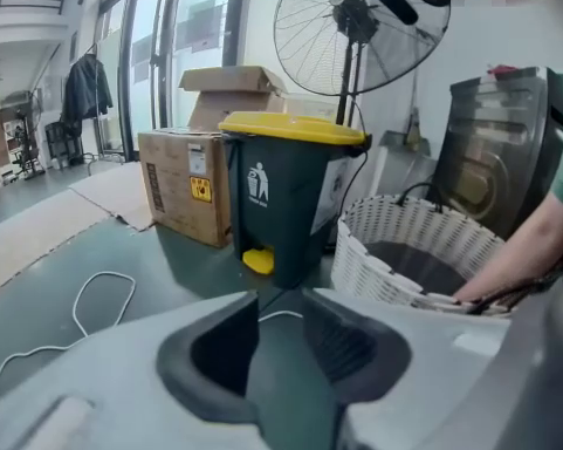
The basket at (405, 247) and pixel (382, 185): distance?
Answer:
45.7 centimetres
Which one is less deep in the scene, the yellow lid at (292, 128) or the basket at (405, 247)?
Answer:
the yellow lid
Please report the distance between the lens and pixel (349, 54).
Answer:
51.6 centimetres
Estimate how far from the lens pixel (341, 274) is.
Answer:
29.4 centimetres
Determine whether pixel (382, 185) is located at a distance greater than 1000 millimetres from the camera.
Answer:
no
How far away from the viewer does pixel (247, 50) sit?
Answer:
93.5 centimetres
